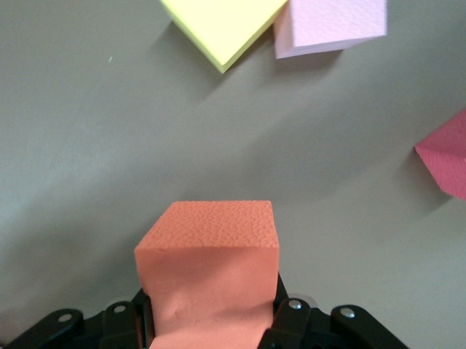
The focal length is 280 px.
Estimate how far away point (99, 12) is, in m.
0.23
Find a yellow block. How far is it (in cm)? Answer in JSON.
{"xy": [222, 27], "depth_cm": 17.8}
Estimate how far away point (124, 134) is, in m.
0.25
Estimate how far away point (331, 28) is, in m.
0.18
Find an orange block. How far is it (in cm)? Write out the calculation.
Pixel: (207, 256)
Opposite edges: (139, 274), (277, 274)
Size in pixels = 277 - 139 = 138 px
Actual size: about 5.7 cm
Depth = focal length * actual size / size in pixels = 280 * 5.7 / 138 = 11.6 cm
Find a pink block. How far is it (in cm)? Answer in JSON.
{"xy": [309, 25], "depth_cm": 17.9}
